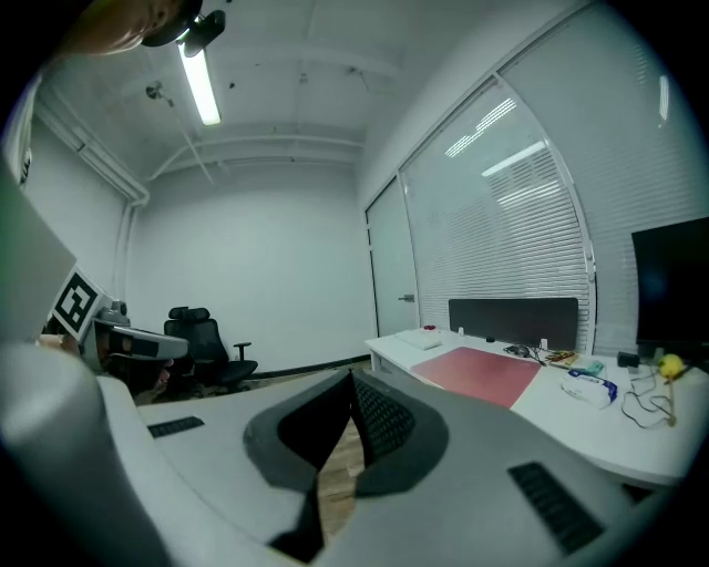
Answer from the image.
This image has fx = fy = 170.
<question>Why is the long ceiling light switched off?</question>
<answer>It isn't off; the long ceiling light is lit.</answer>
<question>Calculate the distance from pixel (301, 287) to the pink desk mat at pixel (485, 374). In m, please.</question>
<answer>2.06 metres</answer>
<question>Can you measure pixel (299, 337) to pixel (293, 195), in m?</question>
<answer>2.01 metres</answer>
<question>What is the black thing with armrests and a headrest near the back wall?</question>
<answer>It is an office chair.</answer>
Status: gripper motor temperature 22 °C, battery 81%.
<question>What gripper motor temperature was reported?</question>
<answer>22 °C</answer>
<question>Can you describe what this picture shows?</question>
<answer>A wide fisheye view of an office room with pale walls, a white desk holding assorted items, an office chair, and parts of a grey gripper in the foreground.</answer>
